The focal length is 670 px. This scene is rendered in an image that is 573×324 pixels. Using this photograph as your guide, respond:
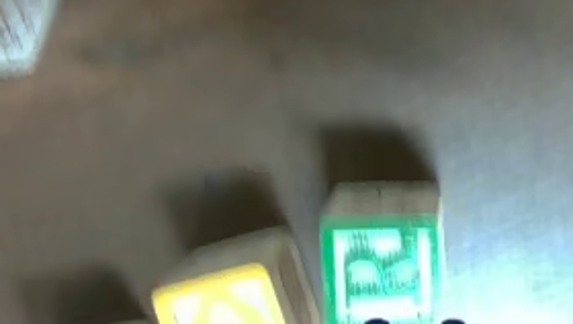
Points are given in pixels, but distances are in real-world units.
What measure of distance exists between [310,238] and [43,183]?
77 millimetres

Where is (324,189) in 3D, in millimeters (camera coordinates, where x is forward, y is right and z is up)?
(187, 11, -8)

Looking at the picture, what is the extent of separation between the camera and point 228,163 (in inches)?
7.50

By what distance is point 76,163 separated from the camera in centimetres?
20.0

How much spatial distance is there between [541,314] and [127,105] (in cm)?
12.9

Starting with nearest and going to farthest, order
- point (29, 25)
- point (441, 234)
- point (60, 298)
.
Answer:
point (441, 234), point (29, 25), point (60, 298)

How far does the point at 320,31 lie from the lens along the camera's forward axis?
0.584 feet

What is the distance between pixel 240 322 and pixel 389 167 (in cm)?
5.6

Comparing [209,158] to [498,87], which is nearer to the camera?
[498,87]

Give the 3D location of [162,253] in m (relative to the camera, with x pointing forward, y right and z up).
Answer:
(0.200, -0.034, -0.026)

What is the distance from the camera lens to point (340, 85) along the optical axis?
0.589 feet

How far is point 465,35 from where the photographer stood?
17.0cm

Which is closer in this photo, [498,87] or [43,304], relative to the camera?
[498,87]

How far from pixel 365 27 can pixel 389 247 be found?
6.0 cm

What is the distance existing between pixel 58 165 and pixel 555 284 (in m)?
0.14

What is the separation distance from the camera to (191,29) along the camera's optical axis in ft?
0.61

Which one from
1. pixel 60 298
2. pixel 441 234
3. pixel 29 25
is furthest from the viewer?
pixel 60 298

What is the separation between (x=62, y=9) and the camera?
191mm

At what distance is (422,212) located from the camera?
6.28 inches

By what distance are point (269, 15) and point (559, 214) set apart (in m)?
0.10

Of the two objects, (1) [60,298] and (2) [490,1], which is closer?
(2) [490,1]

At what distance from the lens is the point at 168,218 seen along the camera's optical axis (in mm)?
198

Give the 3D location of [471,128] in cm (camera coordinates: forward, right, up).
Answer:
(17.5, 5.0, 0.9)
